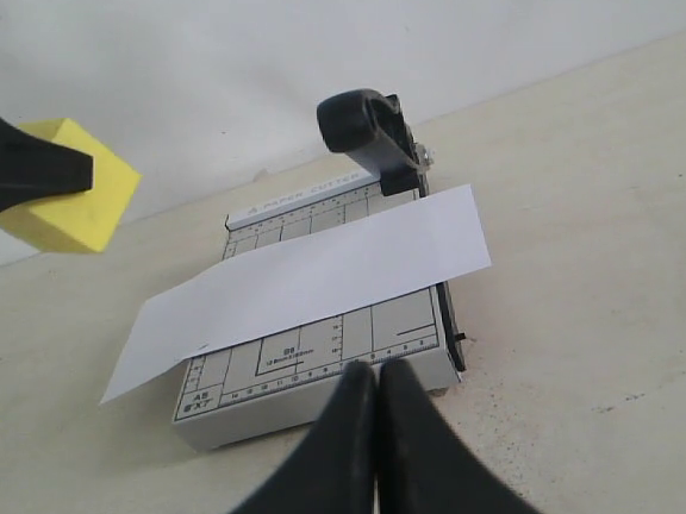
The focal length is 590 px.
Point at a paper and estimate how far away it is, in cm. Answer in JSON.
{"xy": [274, 288], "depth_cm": 43.0}
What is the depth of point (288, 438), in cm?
36.9
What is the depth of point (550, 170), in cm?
48.5
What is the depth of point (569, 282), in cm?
38.4
